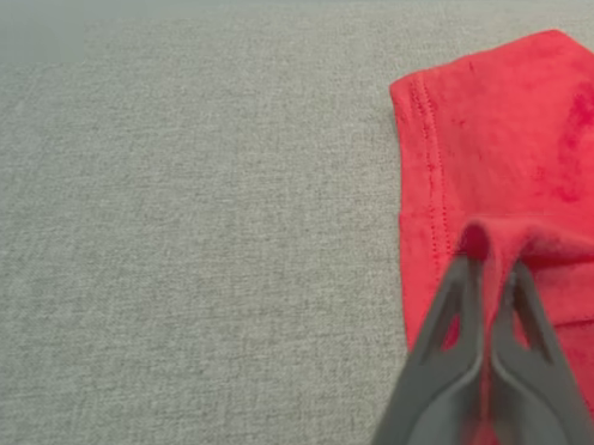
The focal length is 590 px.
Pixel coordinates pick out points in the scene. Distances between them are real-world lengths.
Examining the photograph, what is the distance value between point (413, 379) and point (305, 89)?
0.236m

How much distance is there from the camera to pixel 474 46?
314 millimetres

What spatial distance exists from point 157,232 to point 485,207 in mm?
118

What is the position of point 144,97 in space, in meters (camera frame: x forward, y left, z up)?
(0.309, 0.068, 0.060)

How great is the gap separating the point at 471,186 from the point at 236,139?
109 millimetres

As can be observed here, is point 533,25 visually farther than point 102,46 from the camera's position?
No

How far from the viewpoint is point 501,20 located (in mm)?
343

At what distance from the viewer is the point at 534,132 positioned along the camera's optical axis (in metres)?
0.206

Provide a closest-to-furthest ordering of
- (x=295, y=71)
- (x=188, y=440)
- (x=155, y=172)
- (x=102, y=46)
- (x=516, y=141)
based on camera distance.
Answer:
(x=188, y=440)
(x=516, y=141)
(x=155, y=172)
(x=295, y=71)
(x=102, y=46)

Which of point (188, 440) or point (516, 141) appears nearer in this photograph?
point (188, 440)

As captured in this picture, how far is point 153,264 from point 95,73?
158mm

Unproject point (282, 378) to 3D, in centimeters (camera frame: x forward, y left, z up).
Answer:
(17.6, 0.3, -4.5)

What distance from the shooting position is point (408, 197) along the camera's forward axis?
0.713 ft

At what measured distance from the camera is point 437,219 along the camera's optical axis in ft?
0.667

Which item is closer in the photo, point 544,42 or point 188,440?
point 188,440

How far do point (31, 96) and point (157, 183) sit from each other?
0.113m

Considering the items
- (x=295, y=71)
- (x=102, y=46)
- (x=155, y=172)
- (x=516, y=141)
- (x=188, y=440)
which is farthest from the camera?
(x=102, y=46)

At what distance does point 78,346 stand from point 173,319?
0.090ft

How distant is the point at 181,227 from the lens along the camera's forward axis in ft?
0.758

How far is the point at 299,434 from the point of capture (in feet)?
0.534

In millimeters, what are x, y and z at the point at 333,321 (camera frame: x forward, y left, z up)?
(187, -12, -31)

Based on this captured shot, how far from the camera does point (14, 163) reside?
0.925 ft

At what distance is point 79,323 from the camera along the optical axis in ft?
0.675
